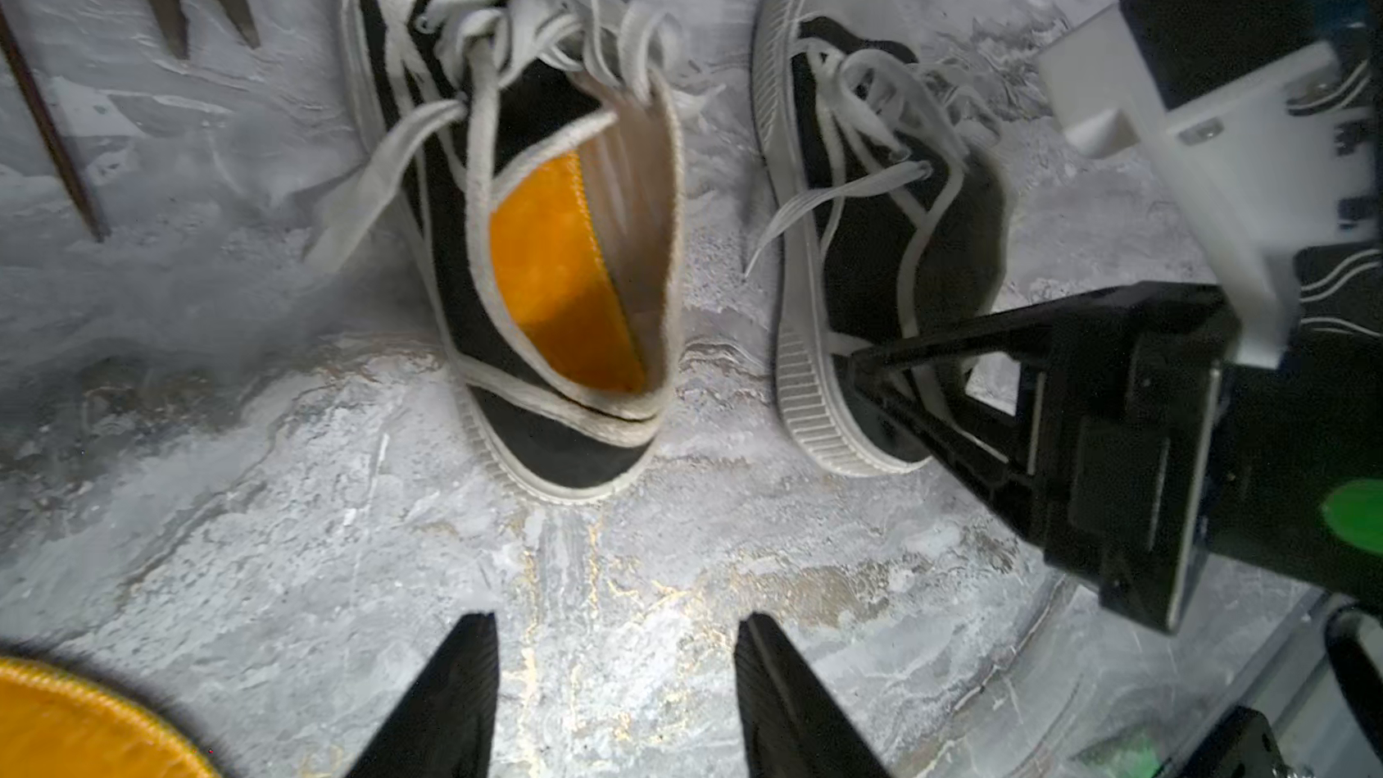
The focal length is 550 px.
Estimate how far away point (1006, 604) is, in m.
0.30
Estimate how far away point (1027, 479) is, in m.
0.19
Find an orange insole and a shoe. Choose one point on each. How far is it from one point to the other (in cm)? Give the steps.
Orange insole: pixel (553, 276), depth: about 20.4 cm
Shoe: pixel (891, 215), depth: about 26.0 cm
Offset across the image: about 15.7 cm
Depth offset = 26.0 - 20.4 = 5.6 cm
Straight-line distance = sqrt(offset across the image^2 + depth offset^2) = sqrt(15.7^2 + 5.6^2) = 16.7 cm
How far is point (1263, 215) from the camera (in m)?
0.14
